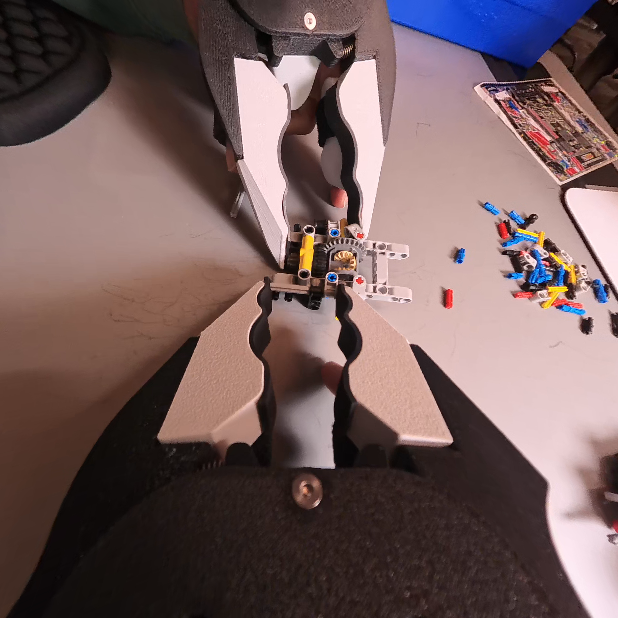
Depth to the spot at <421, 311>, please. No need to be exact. Roughly 19 cm.
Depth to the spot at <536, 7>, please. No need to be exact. Roughly 32 cm.
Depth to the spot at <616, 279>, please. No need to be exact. Roughly 25 cm.
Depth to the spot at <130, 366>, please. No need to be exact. Roughly 13 cm.
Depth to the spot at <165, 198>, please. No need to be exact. Roughly 17 cm.
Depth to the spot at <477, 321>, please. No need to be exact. Roughly 20 cm.
